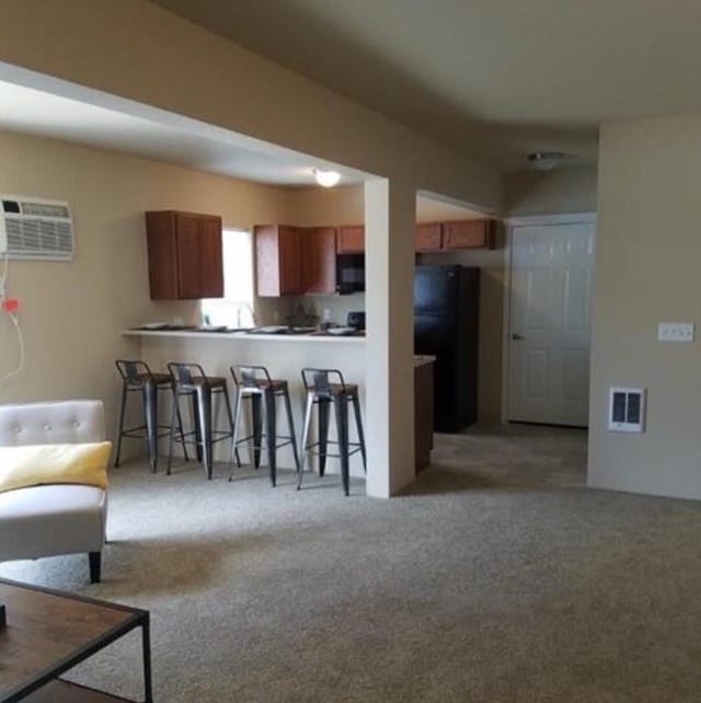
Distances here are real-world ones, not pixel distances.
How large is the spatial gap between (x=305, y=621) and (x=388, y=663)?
18.7 inches

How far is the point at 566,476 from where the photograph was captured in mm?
5148

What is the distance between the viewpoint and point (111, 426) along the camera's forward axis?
5629 millimetres

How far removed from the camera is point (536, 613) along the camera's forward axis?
3031mm

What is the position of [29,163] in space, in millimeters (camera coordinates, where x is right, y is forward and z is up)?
(-2270, 4848, 1327)

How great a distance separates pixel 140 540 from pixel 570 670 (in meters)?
2.41

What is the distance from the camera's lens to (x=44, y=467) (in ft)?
11.6

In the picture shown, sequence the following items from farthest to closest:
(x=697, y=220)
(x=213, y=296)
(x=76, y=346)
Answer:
1. (x=213, y=296)
2. (x=76, y=346)
3. (x=697, y=220)

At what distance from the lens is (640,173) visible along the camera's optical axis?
455cm

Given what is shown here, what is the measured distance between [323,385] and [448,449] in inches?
69.3

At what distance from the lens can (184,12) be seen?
8.80 ft

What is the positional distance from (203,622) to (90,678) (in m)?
0.53

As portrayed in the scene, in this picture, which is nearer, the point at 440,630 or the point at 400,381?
the point at 440,630

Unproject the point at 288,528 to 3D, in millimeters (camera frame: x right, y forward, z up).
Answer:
(-368, 4086, -1053)

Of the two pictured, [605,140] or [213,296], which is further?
[213,296]

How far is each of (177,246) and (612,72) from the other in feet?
11.9

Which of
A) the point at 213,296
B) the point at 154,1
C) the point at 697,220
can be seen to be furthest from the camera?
the point at 213,296

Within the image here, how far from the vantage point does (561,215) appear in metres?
6.74

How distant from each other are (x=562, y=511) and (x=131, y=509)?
9.05 ft

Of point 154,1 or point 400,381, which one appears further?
point 400,381

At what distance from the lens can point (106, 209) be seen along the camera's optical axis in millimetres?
5453

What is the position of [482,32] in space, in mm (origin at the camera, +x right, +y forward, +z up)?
(562, 2924, 1360)

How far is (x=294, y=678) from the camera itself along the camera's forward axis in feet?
8.40
